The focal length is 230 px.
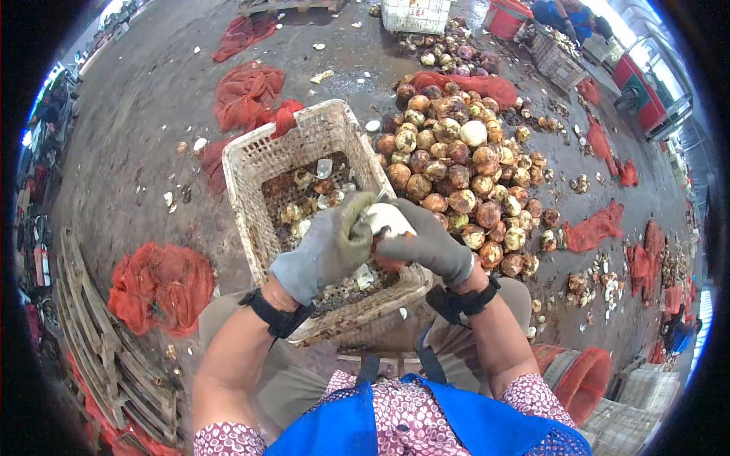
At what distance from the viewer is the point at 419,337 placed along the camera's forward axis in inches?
26.50

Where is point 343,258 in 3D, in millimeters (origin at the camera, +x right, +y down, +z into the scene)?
(-27, 34, 252)

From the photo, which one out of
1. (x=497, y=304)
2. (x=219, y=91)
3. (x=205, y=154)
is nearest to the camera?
(x=497, y=304)

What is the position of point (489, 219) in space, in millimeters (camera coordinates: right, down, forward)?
(389, -25, 679)

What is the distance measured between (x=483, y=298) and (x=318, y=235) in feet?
0.76

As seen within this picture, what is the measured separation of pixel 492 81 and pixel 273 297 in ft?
3.86

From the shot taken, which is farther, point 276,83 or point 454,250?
point 276,83

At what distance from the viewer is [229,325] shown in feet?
0.71

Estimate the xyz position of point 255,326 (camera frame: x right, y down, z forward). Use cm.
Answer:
(-12.7, 11.2, 22.5)

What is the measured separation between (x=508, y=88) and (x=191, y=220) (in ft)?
5.01

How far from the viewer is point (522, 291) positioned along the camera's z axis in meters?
0.34

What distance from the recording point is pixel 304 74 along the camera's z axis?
883 millimetres

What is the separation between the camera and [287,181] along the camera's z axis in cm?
75.9

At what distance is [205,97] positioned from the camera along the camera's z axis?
2.707ft

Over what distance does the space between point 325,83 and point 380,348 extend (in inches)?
42.28

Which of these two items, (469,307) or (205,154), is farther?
(205,154)

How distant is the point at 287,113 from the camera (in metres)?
0.51

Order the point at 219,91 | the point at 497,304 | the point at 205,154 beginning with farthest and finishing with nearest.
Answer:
the point at 219,91 > the point at 205,154 > the point at 497,304

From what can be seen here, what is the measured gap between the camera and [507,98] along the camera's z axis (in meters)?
0.83

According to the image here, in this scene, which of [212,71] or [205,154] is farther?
[212,71]

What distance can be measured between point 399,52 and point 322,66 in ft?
1.26

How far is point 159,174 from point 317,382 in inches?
44.67

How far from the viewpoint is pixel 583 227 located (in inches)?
30.69
